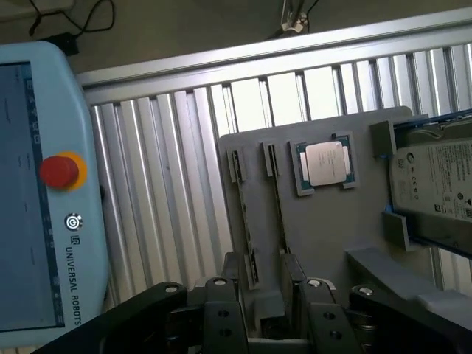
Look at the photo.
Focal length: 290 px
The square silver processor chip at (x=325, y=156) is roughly 0.038 meters across.
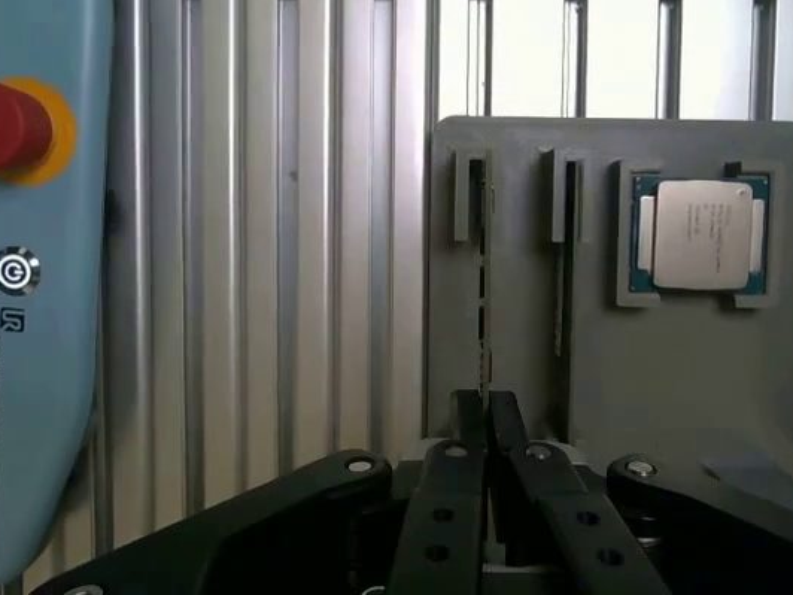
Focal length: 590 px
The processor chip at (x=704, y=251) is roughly 0.039 meters across.
